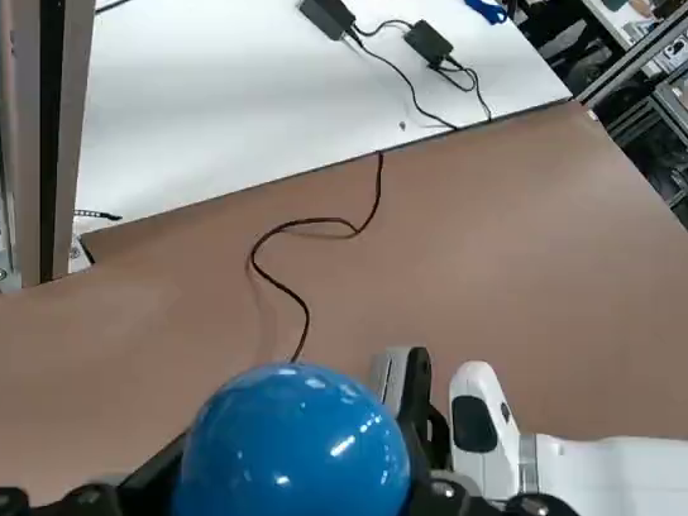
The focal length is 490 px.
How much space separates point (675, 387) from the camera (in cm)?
79.5

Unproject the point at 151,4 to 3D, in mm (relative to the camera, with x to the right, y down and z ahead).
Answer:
(-263, -345, 670)

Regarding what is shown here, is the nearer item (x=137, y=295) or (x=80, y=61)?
(x=80, y=61)

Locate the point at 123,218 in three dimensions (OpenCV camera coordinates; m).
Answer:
(-0.223, -0.040, 0.488)

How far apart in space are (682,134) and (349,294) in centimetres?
145.8

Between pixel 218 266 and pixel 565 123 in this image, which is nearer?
pixel 218 266

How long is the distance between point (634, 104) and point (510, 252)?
1.23 meters

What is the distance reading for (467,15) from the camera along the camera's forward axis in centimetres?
114.5

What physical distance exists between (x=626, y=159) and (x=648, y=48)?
9.30 inches

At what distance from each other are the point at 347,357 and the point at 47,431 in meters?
0.29

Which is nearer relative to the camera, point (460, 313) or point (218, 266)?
point (218, 266)

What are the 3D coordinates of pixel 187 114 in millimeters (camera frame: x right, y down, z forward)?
(-191, -175, 600)

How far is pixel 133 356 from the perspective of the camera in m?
0.42

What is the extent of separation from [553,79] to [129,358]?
1.16 meters

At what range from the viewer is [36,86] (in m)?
0.24

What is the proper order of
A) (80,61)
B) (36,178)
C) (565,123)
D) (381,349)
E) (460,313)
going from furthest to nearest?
1. (565,123)
2. (460,313)
3. (381,349)
4. (36,178)
5. (80,61)

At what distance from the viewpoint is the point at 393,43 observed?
3.048ft

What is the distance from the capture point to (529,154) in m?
0.95

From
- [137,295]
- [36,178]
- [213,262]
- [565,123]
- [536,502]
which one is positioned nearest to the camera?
[536,502]

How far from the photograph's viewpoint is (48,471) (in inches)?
13.79

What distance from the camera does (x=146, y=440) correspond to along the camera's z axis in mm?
392

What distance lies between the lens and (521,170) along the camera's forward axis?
90.8 cm

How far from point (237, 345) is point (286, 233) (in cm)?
15.7
